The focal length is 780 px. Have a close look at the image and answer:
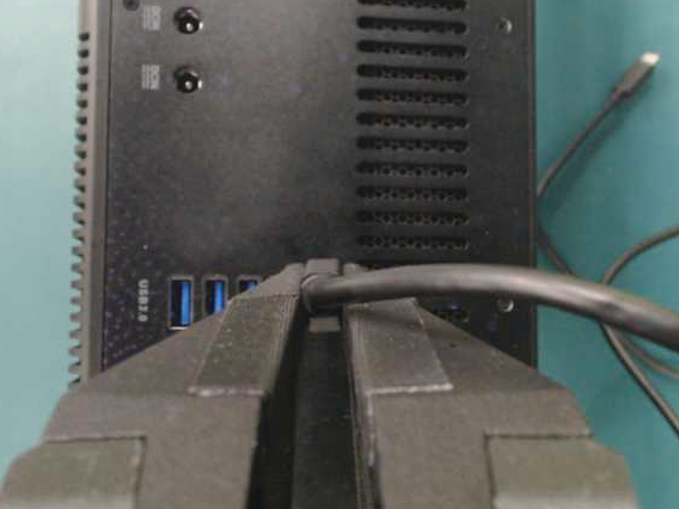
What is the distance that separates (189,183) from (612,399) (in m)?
0.272

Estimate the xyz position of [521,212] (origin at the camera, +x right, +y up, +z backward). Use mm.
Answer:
(46, 11, -196)

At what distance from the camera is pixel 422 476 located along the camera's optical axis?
0.077 metres

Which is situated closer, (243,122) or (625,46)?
(243,122)

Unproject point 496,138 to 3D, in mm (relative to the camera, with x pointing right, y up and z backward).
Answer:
(39, 29, -196)

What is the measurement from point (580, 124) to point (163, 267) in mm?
262

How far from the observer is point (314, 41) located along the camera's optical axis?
0.190 m

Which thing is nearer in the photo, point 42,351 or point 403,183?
point 403,183

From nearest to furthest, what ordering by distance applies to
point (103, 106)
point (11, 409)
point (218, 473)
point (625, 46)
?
1. point (218, 473)
2. point (103, 106)
3. point (11, 409)
4. point (625, 46)

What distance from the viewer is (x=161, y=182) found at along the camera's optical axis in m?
0.183

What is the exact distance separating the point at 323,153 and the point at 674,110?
26.8 cm

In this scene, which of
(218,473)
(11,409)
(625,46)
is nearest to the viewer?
(218,473)

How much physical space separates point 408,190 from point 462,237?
18 mm

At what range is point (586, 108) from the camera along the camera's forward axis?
1.251 feet

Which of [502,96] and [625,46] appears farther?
[625,46]

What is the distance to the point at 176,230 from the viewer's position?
0.601 feet

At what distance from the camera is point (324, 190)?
18.9 centimetres

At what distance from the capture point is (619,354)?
374 millimetres

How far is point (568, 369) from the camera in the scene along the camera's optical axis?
0.376 metres

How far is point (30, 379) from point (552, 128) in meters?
0.267

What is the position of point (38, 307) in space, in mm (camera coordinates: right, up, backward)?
(-130, -23, -335)

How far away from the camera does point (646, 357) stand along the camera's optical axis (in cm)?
37.3

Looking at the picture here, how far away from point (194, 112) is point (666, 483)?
1.024 feet
